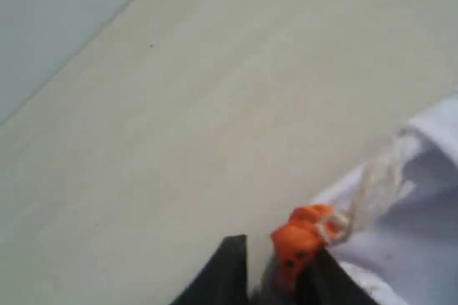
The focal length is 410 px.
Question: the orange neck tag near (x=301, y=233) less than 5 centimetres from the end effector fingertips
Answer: yep

